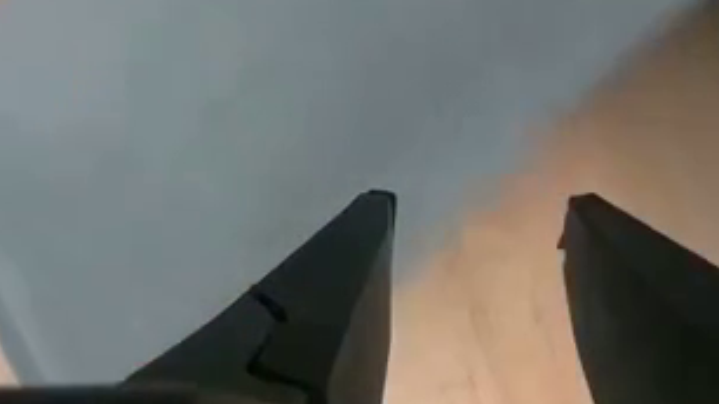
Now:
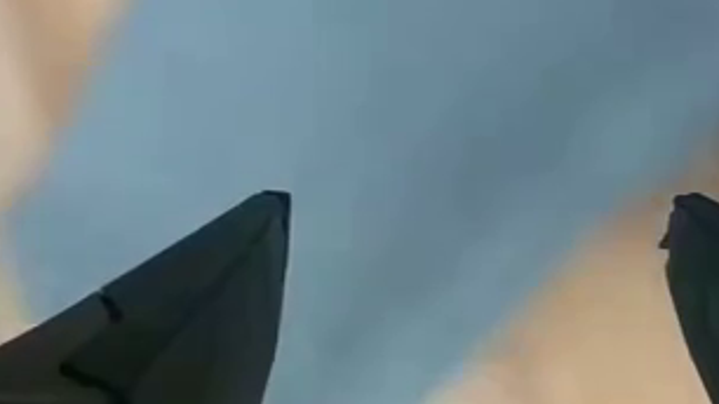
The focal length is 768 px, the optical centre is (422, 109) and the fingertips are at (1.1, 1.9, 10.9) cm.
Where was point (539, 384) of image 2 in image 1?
[476, 283]
